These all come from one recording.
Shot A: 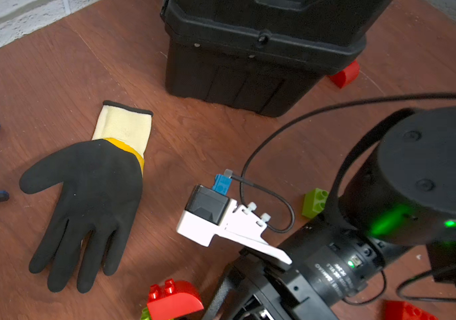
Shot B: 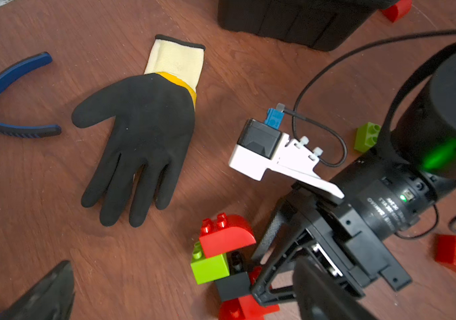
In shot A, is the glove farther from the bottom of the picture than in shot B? no
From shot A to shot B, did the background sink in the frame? no
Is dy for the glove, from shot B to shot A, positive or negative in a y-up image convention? negative
